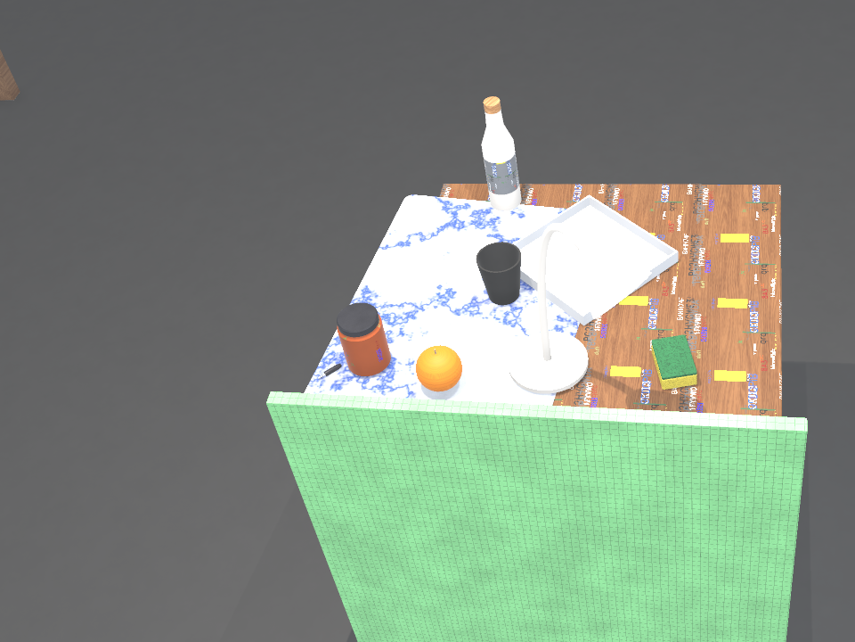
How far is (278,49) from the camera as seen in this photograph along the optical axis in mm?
4080

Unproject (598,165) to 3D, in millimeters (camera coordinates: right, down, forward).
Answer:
(484, -439, 3360)

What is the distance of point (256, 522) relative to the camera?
266.1cm

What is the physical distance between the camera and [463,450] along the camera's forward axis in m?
1.52

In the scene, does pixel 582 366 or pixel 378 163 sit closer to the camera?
pixel 582 366

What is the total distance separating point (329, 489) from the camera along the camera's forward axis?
5.391 ft

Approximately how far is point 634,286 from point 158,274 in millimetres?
1978

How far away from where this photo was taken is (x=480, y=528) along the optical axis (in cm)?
163.9

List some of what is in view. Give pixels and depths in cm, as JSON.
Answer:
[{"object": "sponge", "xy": [674, 362], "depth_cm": 189.7}, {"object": "jar", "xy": [363, 339], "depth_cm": 195.5}]

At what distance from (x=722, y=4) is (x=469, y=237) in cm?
202.0

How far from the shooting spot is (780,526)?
150.2cm

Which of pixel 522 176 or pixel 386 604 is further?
pixel 522 176

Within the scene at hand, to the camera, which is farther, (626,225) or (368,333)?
(626,225)

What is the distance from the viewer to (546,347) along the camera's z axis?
1.93 m

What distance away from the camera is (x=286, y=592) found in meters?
2.52

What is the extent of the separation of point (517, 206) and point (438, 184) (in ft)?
3.81

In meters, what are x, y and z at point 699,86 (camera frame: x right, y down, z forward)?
(0.811, -0.700, 3.550)

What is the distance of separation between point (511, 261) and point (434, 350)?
0.25 meters
